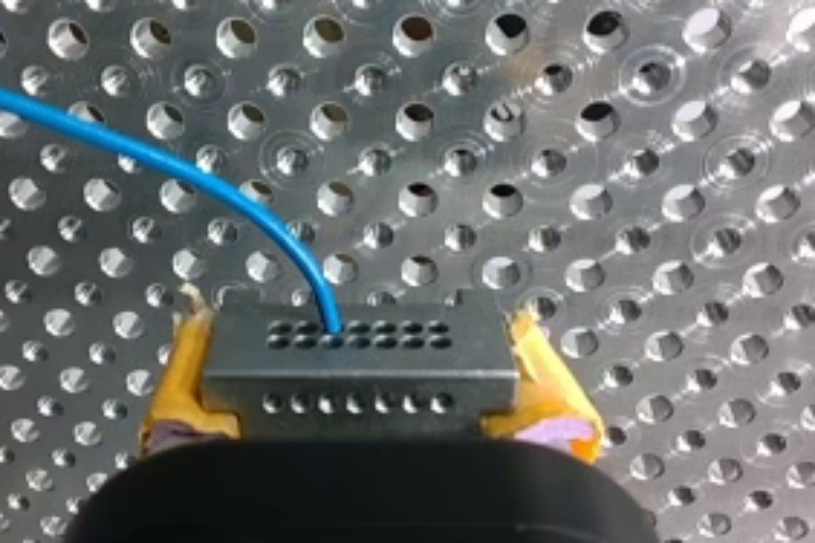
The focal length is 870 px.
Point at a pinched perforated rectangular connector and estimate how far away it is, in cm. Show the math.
Location: (406, 376)
Edges: (206, 369), (515, 369)
Size in the image = 515 − 206 = 309 px
Physical size ≈ 4.3 cm
Depth = focal length × physical size / size in the image = 870 × 4.3 / 309 = 12.1 cm
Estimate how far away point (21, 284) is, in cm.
24.4
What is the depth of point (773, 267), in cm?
20.5
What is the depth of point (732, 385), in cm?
22.2
